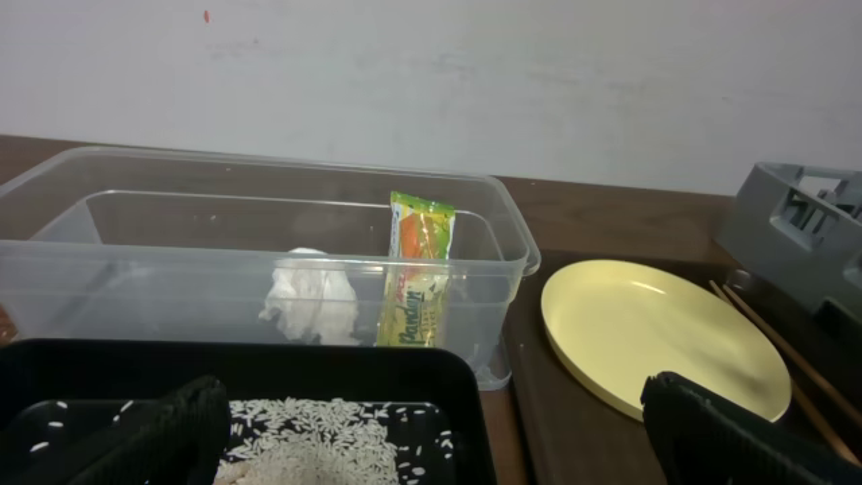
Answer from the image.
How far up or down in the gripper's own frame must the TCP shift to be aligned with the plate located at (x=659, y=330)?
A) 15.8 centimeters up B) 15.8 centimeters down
B)
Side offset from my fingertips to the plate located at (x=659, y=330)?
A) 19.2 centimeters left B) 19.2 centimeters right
B)
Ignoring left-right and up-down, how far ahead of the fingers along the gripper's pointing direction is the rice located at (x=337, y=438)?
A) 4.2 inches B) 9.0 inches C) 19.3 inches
A)
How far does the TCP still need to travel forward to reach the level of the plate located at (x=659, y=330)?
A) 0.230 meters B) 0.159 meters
A)
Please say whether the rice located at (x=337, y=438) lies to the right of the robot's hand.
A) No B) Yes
A)
